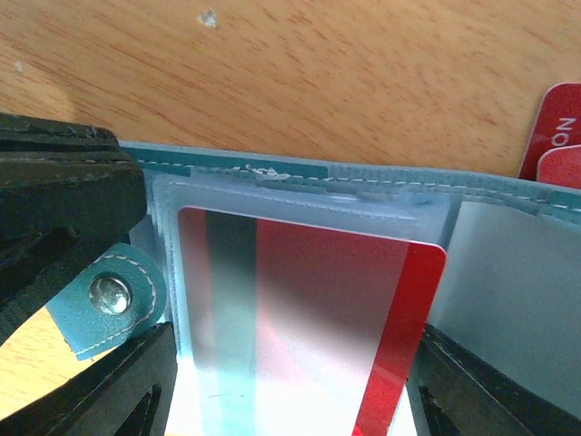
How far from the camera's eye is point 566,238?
0.068 m

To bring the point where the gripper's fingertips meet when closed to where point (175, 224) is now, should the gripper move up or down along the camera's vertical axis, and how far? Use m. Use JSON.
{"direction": "up", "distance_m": 0.032}

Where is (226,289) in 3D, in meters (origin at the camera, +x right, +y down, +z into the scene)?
(-0.014, 0.017, 0.080)

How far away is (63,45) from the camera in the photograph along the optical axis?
0.072 meters

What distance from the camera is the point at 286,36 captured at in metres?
0.067

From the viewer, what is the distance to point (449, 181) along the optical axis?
0.242ft

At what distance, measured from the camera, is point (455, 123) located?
70 millimetres

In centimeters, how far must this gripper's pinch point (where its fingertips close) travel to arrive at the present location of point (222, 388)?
2.3

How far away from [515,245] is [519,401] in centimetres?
3.0

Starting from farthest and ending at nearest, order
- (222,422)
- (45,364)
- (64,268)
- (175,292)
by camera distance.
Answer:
(45,364) > (222,422) > (175,292) > (64,268)

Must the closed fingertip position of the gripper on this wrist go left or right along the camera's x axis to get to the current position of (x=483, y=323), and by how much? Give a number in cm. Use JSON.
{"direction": "right", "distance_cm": 4.4}

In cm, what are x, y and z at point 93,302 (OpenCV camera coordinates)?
(-4.2, 1.9, 7.6)

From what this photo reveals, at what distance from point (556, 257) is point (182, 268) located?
0.254 ft

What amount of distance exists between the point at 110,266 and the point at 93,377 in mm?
22

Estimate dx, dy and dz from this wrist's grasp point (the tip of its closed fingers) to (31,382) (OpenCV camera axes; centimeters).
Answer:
(-9.8, 2.9, 3.8)

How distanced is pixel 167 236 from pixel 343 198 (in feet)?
0.128

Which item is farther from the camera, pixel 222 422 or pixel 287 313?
pixel 222 422

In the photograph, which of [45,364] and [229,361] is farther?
[45,364]

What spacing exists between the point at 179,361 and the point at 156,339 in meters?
0.014

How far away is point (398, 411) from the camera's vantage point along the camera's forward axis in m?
0.087

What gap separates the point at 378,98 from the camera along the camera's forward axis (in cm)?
7.0

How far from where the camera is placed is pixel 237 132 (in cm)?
7.7

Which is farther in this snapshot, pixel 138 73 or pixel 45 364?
pixel 45 364

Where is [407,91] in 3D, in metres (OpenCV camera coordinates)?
(0.023, -0.024, 0.068)

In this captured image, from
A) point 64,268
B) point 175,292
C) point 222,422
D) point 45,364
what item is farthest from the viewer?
point 45,364

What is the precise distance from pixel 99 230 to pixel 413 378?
8.3cm

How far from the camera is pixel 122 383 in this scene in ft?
0.226
